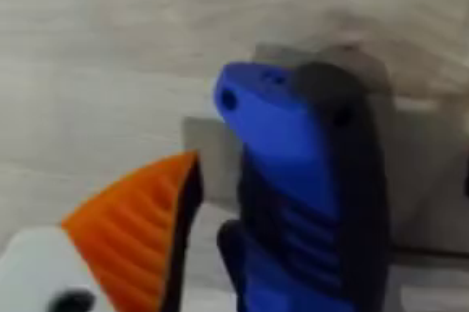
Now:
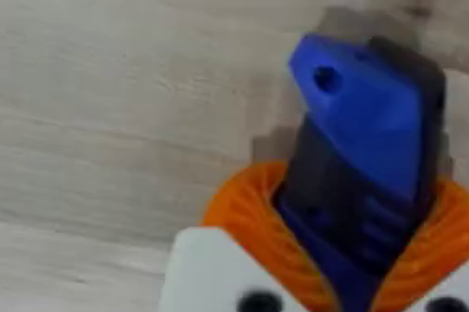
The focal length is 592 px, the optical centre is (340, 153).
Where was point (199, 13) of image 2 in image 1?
[162, 76]
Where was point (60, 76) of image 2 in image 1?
[70, 142]
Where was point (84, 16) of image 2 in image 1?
[78, 91]
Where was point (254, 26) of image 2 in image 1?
[208, 80]
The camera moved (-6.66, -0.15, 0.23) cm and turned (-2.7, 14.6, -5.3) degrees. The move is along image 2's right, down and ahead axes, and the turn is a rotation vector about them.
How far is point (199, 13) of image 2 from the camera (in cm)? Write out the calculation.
Match in image 1: (162, 76)
Lens distortion: small
With the camera's turn undone = (162, 76) rotated by (2.7, -14.6, 5.3) degrees = (-12, 10)
Disparity in x = -12 - 199 = -211 px
Pixels from centre = -12 - 340 = -352 px
Depth = (focal length * move right - pixels from centre * move ahead) / disparity = (592 * (-6.66) - (-352) * 0.23) / (-211) = (-3942.72 - (-80.96)) / (-211) = -3861.76 / (-211) = 18.3 cm
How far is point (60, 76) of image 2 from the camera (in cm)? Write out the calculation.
Match in image 1: (70, 142)
Lens distortion: small
With the camera's turn undone = (70, 142) rotated by (2.7, -14.6, 5.3) degrees = (-138, 72)
Disparity in x = -138 - 60 = -198 px
Pixels from centre = -138 - 340 = -478 px
Depth = (focal length * move right - pixels from centre * move ahead) / disparity = (592 * (-6.66) - (-478) * 0.23) / (-198) = (-3942.72 - (-109.94)) / (-198) = -3832.78 / (-198) = 19.4 cm
